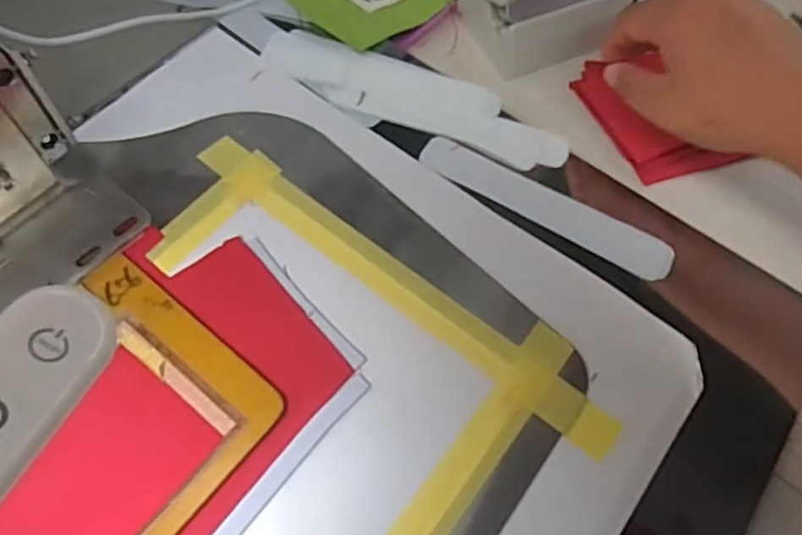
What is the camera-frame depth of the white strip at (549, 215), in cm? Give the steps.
Edges: (426, 146), (670, 269)
Real size across the line of sight ≈ 17.6 cm
Size in the image = sqrt((670 - 426)^2 + (269 - 146)^2) = 273 px
Focal length ≈ 640 px
Depth = focal length * real size / size in the image = 640 * 17.6 / 273 = 41.3 cm
